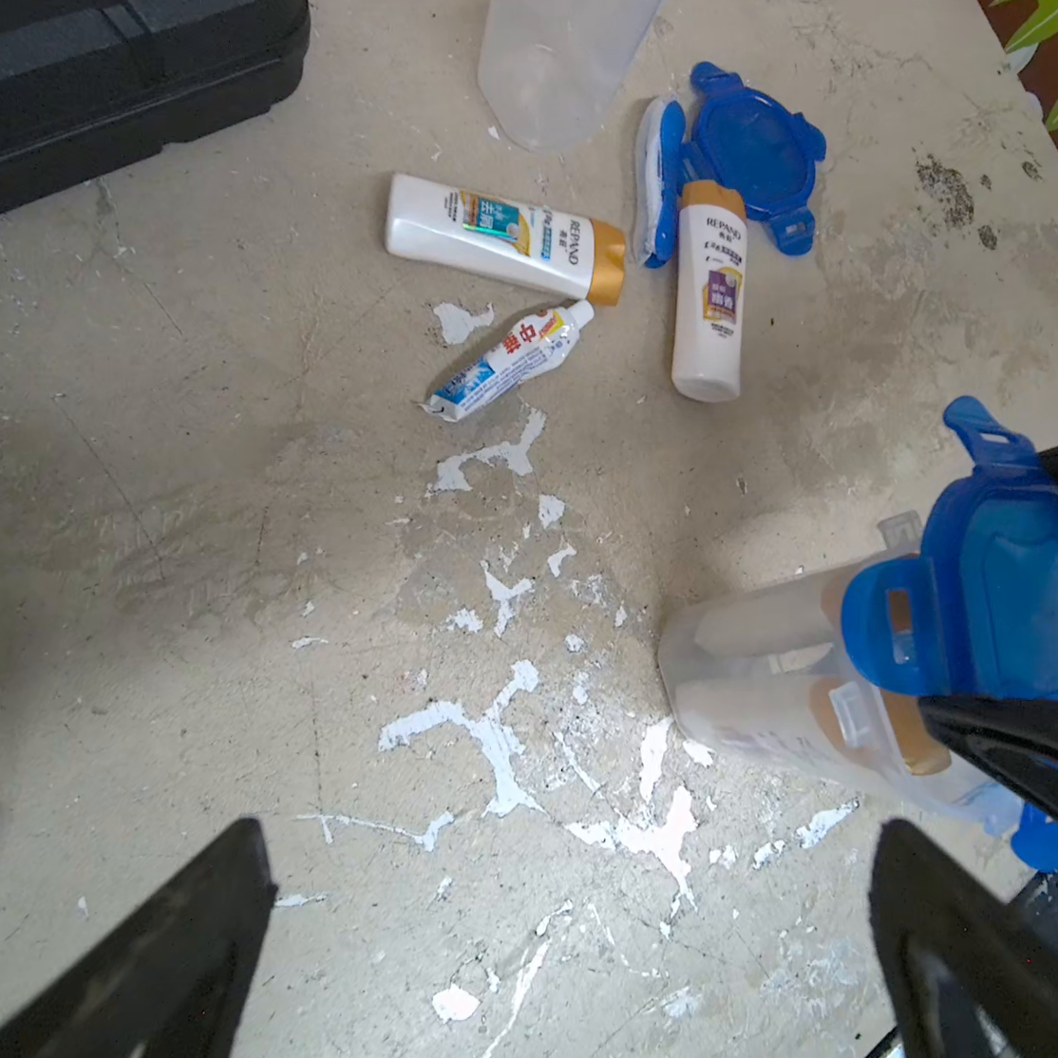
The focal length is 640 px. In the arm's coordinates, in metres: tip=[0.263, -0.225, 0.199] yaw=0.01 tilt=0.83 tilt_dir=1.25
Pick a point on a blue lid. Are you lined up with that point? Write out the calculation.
Blue lid: at (757, 145)
Spot straight below the gripper: (419, 767)
Gap right in the picture: about 0.183 m
Gap up in the picture: about 0.341 m
Picture right, in the arm's axes = (cos(yaw), sin(yaw)) = (cos(0.01), sin(0.01)) = (1.000, 0.010)
Picture up, in the arm's axes = (-sin(yaw), cos(yaw)) = (-0.010, 1.000)
Move = gap right * picture right + gap up * picture up = 0.183 * (1.000, 0.010) + 0.341 * (-0.010, 1.000) = (0.180, 0.343) m
Target = tip + move = (0.263, -0.225) + (0.180, 0.343) = (0.443, 0.118) m
Length of the move = sqrt(0.180^2 + 0.343^2) = 0.387 m
Lined up (within 0.02 m)? 0.387 >= 0.02, so no
